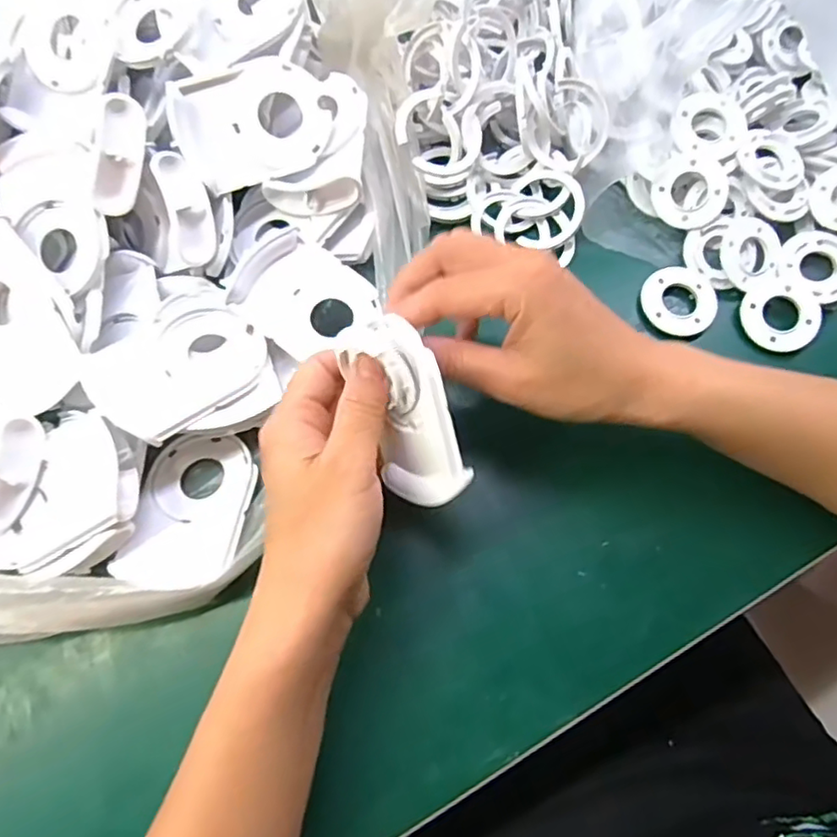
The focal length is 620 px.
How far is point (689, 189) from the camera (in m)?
0.380
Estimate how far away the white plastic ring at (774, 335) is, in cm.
37.1
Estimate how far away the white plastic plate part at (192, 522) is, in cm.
32.0
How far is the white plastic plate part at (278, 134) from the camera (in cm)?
35.1
